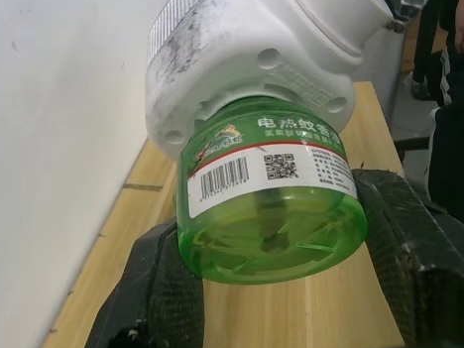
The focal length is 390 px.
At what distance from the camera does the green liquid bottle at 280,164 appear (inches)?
3 in, roughly.

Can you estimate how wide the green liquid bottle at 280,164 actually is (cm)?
About 4 cm, judging by the image.

